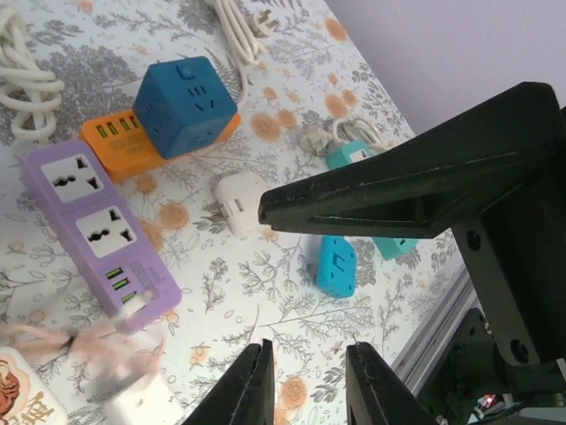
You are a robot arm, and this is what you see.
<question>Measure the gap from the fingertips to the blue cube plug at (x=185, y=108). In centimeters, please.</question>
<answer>27.4</answer>
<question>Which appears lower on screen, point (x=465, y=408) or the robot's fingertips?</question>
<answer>point (x=465, y=408)</answer>
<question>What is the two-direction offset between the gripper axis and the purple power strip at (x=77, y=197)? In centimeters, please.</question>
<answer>17.8 left, 4.2 down</answer>
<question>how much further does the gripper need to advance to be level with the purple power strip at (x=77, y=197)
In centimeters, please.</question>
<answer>20.9</answer>
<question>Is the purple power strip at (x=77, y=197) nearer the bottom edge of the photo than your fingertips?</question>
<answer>no</answer>
